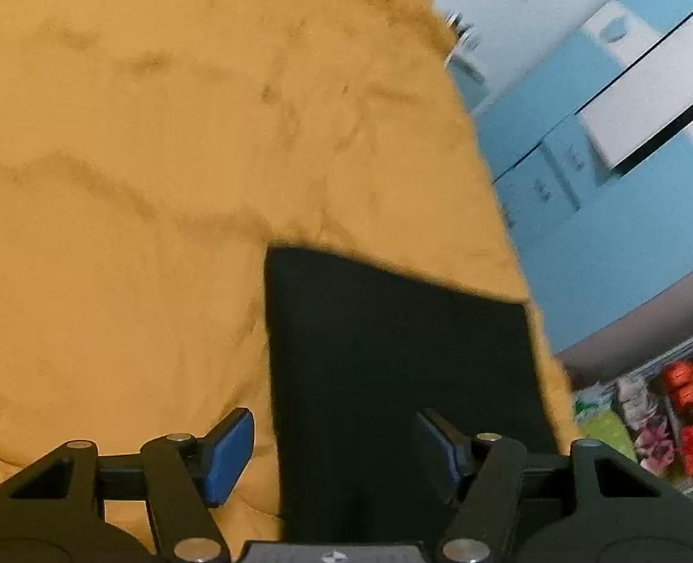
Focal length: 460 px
**how far past pixel column 365, row 559 is pixel column 673, row 112, depth-wise
I need it in cm. Round it.**
112cm.

**Tell me how much more distant pixel column 475, row 123 is than pixel column 558, row 299. I need it in cm. Round it.**
69cm.

**What margin of depth does pixel column 453, row 76 have over pixel column 231, row 168 (cm)? Round it.**
118cm.

**Estimate depth: pixel column 59, row 69. I need it in cm. Round it.**
28cm.

**Compute the norm of the vector from pixel column 558, row 299 to pixel column 475, row 123. I need it in cm. Round it.**
109cm.

